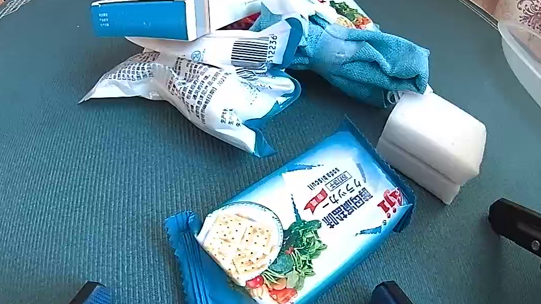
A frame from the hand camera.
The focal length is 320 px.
Q: If I tell someone standing where the camera is to look right of the blue cracker packet seen at x=262, y=257 to find the white sponge block seen at x=433, y=141, is that correct advice?
A: yes
Q: Does nudging the white sponge block seen at x=433, y=141 on its right side, as the camera sees it, move it farther or closer, relative to the blue cracker packet seen at x=262, y=257?
A: closer
Q: To move the blue cloth seen at x=370, y=65 toward the frame edge it is already nearest, should the wrist yaw right or left?
A: left
